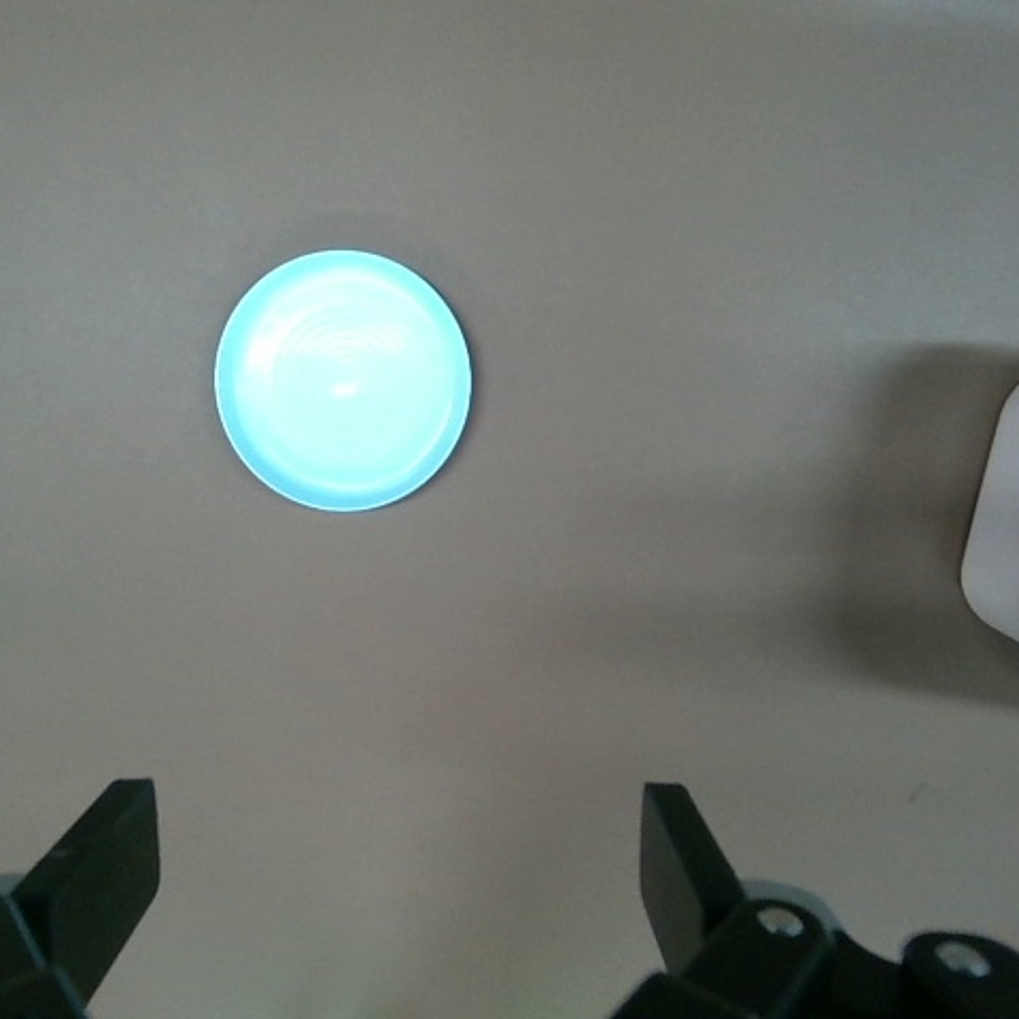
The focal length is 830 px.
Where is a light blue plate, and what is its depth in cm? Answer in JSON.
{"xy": [342, 376], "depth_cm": 59.6}
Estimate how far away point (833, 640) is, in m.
0.618
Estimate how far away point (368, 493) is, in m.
0.608
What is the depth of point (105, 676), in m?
0.648
